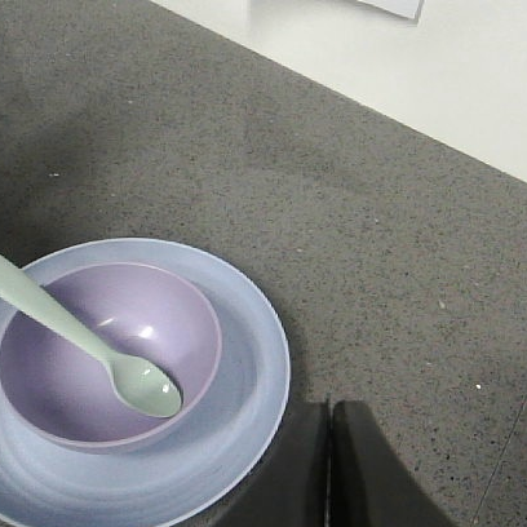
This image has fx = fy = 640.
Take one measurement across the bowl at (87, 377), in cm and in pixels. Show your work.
Actual span ≈ 13.4 cm
Edges: (31, 429), (190, 283)
Span in the image = √((190 - 31)² + (429 - 283)²) = 216 px
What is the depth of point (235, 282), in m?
0.482
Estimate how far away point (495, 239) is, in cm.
58.6
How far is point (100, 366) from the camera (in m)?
0.440
